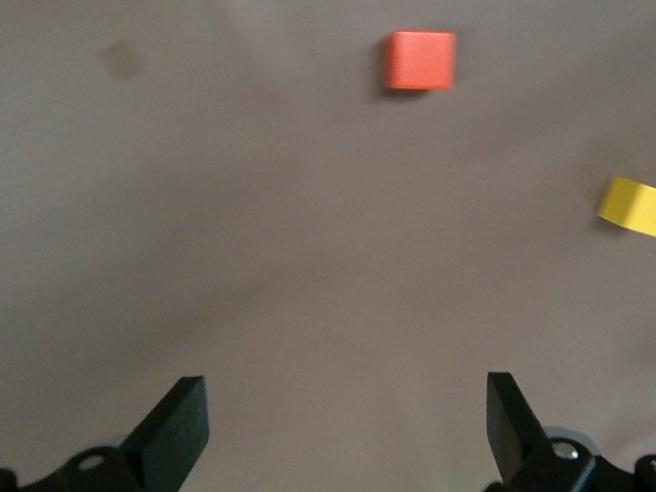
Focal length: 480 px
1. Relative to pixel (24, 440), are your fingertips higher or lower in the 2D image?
higher
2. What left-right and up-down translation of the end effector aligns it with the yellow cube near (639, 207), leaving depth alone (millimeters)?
right: 284mm; up: 29mm
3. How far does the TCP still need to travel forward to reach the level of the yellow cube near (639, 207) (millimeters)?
roughly 337mm
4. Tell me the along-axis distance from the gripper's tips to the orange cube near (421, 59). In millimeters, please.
roughly 271mm
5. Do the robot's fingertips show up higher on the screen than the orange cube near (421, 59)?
no
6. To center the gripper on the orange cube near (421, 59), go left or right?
right
